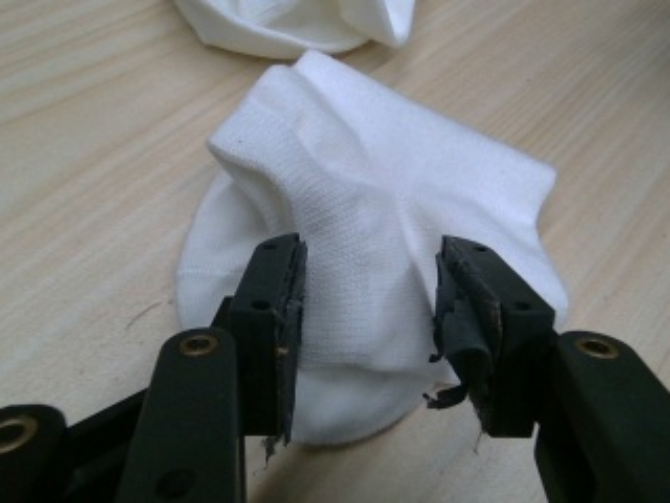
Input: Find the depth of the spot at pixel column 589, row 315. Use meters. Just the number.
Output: 0.124
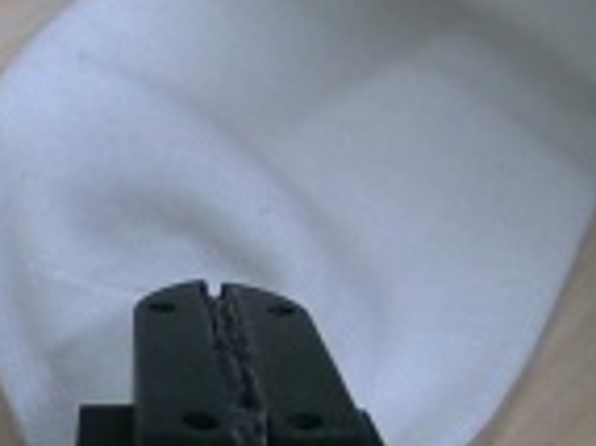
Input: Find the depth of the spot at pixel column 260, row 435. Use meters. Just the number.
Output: 0.075
